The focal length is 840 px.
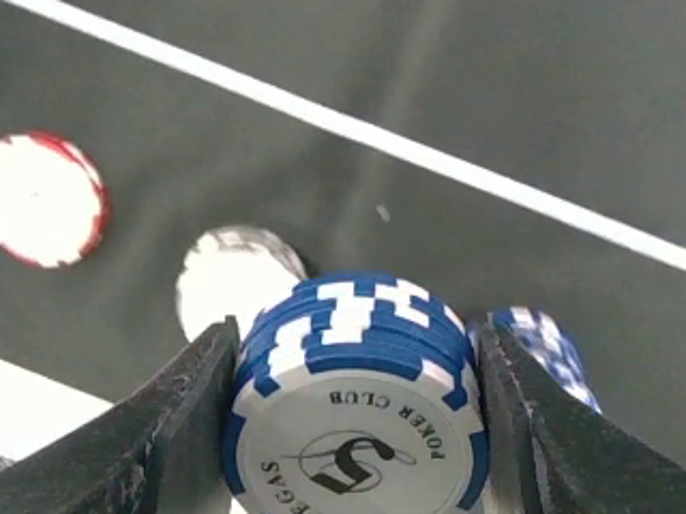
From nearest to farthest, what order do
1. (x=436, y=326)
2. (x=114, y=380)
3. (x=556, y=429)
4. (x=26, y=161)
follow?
(x=556, y=429)
(x=436, y=326)
(x=26, y=161)
(x=114, y=380)

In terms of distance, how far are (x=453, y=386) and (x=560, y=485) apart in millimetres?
40

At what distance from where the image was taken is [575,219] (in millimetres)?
249

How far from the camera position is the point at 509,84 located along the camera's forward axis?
0.785 ft

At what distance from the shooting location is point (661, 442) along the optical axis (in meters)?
0.27

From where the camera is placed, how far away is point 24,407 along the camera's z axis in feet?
1.00

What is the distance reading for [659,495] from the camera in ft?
0.24

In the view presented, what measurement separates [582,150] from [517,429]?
0.516ft

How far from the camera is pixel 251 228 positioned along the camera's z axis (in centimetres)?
26.6

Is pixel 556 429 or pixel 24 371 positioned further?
pixel 24 371

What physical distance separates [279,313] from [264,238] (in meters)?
0.13

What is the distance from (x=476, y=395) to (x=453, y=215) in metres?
0.13

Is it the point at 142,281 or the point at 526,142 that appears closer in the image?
the point at 526,142

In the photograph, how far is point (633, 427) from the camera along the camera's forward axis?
26.9 cm

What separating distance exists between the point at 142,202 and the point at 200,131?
3.1 centimetres

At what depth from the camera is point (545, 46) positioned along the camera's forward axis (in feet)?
0.77

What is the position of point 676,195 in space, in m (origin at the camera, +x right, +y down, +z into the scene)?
(0.098, -0.018, 0.242)

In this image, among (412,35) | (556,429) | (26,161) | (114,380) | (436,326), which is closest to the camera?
(556,429)

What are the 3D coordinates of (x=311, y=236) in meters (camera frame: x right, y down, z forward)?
(-0.009, -0.007, 0.264)

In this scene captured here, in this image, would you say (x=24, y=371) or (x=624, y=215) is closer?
(x=624, y=215)

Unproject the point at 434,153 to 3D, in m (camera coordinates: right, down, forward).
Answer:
(0.027, -0.031, 0.249)

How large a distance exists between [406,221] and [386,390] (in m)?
0.14

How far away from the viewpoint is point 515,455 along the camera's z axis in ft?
0.34
